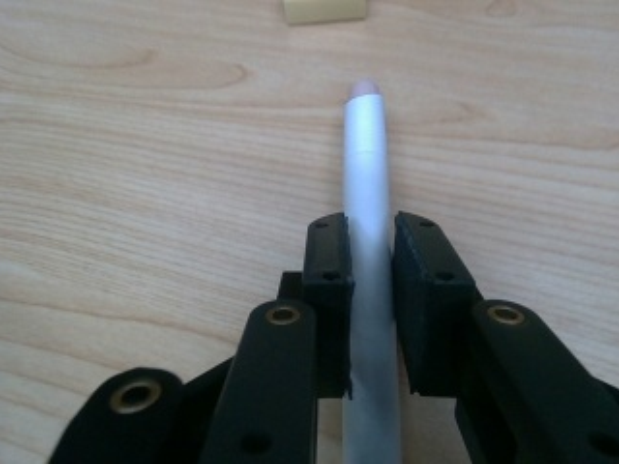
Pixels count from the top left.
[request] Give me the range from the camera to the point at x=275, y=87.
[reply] 6.1in
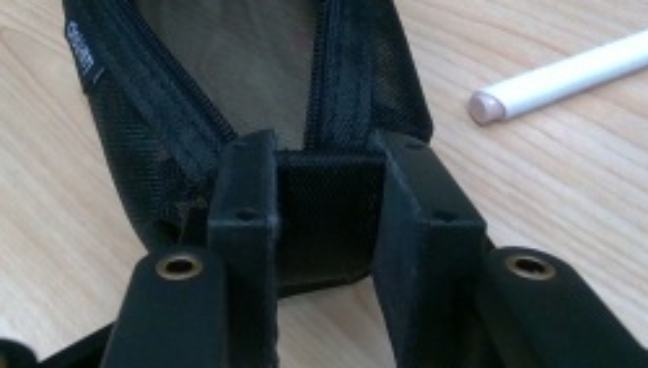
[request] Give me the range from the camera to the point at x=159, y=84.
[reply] 4.6in
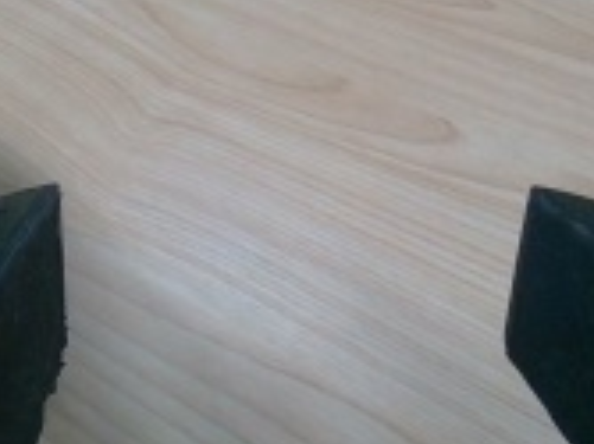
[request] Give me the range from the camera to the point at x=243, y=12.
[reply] 11.5in
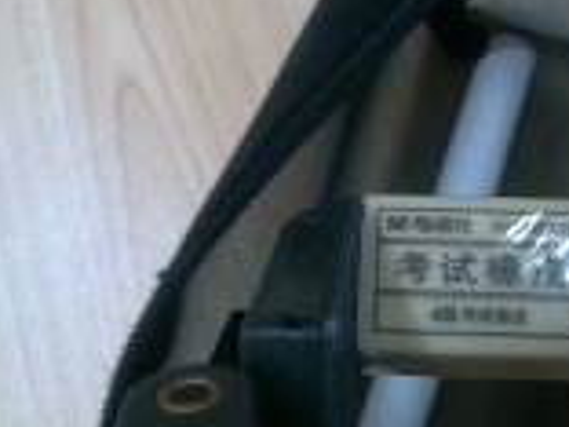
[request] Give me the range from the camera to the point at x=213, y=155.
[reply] 7.3in
